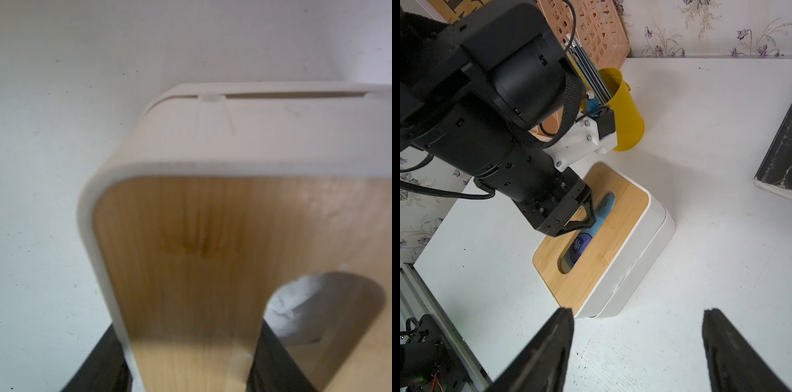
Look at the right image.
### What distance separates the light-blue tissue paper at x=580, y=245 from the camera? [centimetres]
29.7 cm.

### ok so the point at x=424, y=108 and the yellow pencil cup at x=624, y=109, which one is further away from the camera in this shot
The yellow pencil cup at x=624, y=109.

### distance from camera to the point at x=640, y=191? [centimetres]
27.0 cm.

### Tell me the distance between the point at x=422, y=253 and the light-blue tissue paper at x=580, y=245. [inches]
22.7 in.

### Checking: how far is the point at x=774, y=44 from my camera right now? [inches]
14.7 in.

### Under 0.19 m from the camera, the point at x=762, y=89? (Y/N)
N.

